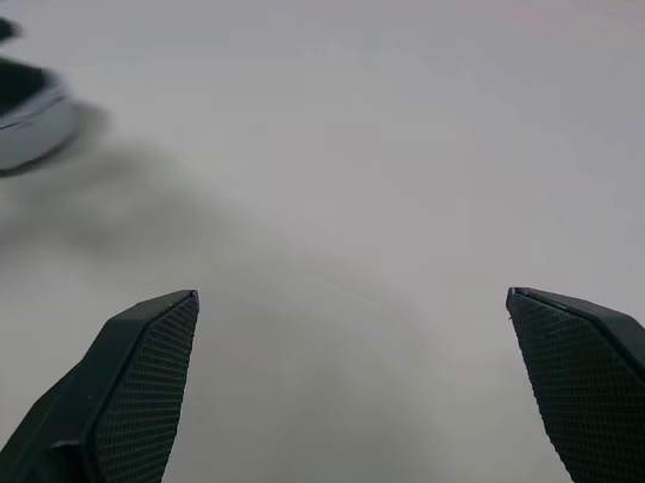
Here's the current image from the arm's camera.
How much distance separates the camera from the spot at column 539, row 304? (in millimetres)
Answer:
92 millimetres.
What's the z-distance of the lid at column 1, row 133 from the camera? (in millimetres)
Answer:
235 millimetres.
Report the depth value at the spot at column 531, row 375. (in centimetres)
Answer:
9.5 centimetres.
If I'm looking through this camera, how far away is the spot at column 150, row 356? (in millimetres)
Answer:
72 millimetres.
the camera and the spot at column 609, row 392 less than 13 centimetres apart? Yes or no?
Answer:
Yes.
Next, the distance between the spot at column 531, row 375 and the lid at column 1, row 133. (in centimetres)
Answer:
26.6 centimetres.
